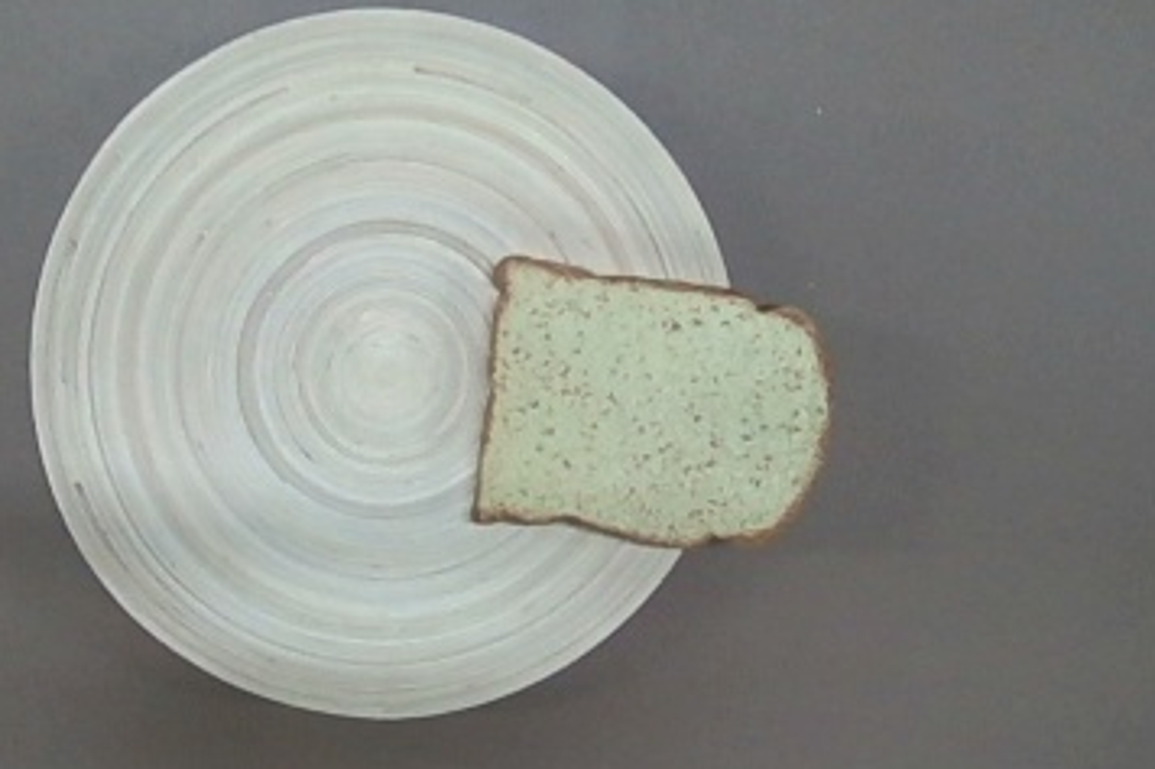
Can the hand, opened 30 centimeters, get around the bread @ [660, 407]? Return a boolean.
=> true
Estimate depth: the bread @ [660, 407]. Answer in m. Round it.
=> 0.52 meters
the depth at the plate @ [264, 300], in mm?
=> 551 millimeters
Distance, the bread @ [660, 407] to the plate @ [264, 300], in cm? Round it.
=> 18 centimeters
